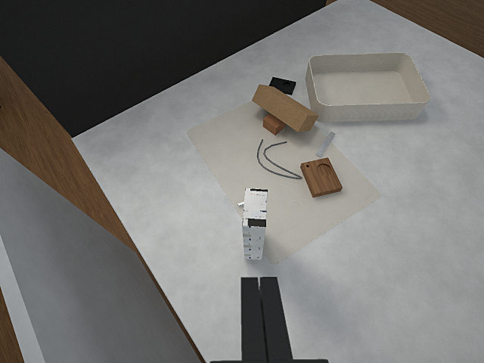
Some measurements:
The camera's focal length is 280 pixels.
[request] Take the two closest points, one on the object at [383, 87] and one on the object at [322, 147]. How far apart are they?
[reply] Approximately 34 mm.
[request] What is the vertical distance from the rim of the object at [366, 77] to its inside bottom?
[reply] Approximately 58 mm.
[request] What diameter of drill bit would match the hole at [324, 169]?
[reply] Approximately 33 mm.
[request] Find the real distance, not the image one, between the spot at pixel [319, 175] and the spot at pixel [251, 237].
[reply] Approximately 269 mm.
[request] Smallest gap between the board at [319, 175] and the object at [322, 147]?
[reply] Approximately 14 mm.
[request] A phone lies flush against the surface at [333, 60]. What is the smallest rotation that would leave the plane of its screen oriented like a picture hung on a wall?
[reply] Approximately 0 degrees.
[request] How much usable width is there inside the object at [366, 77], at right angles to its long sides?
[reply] Approximately 189 mm.
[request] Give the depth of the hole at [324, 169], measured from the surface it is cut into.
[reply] Approximately 6 mm.
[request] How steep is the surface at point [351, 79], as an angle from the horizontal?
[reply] Approximately 0 degrees.
